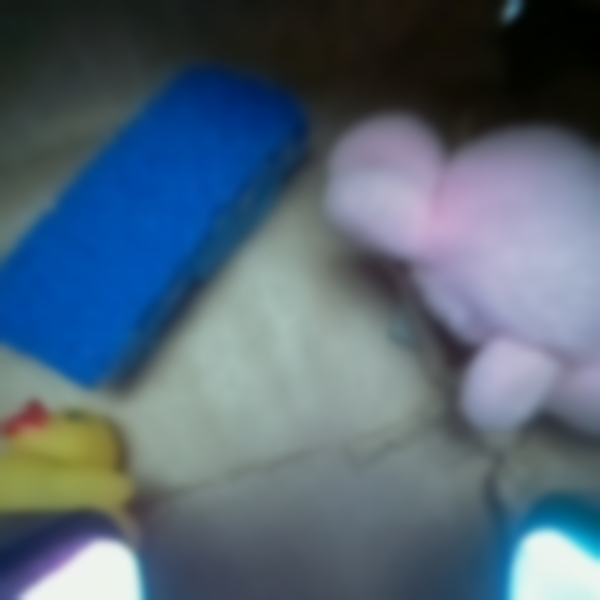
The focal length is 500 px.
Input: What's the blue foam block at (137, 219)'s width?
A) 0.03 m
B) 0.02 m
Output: A)
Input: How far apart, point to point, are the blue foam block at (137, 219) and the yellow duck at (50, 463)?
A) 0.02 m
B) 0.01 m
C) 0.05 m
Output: C)
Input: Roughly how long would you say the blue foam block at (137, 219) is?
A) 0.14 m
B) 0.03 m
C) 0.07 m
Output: C)
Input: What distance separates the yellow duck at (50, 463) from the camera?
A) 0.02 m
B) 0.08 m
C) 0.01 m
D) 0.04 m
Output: B)
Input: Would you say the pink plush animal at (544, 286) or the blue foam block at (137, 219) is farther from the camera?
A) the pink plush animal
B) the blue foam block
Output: B)
